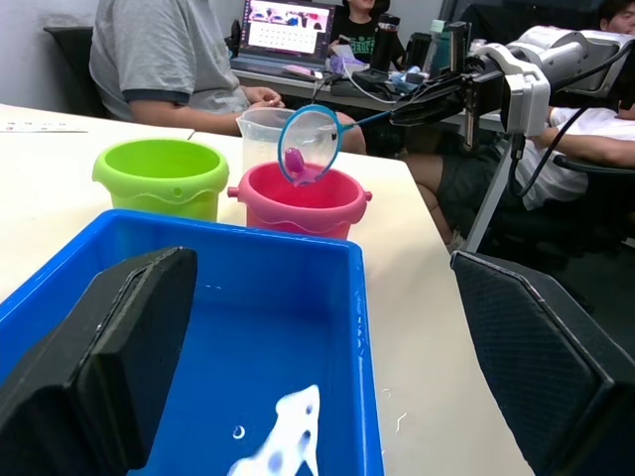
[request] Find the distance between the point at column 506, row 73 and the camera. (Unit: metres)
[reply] 0.325 metres, roughly.
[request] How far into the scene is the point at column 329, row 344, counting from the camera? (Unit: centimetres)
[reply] Estimated at 28.5 centimetres.
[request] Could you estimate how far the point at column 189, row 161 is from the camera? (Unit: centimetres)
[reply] It's 40.3 centimetres away.
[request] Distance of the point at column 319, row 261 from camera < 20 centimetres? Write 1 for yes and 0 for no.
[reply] 0
